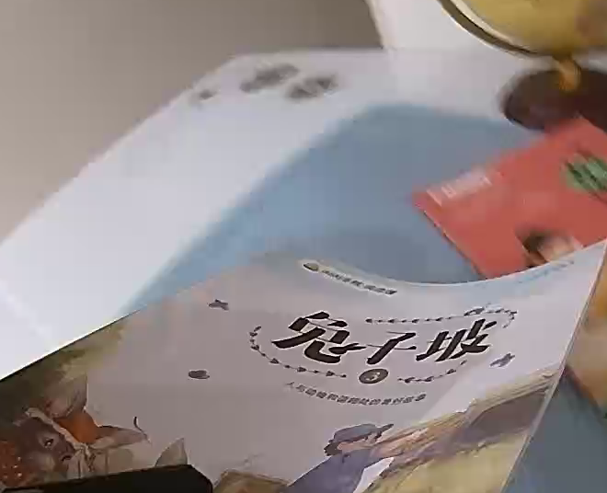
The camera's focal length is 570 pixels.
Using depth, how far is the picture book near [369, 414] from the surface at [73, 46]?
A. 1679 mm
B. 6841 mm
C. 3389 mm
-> A
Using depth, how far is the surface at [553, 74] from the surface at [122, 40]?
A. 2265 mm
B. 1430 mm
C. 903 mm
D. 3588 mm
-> B
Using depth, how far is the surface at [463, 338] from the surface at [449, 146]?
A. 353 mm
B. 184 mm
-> A
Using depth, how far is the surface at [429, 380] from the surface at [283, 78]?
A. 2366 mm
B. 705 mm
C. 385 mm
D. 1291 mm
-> B
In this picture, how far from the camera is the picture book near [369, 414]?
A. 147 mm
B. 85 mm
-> A
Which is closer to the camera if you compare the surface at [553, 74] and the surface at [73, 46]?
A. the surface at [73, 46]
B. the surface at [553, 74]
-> B
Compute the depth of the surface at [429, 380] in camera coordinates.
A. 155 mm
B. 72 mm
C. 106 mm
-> A
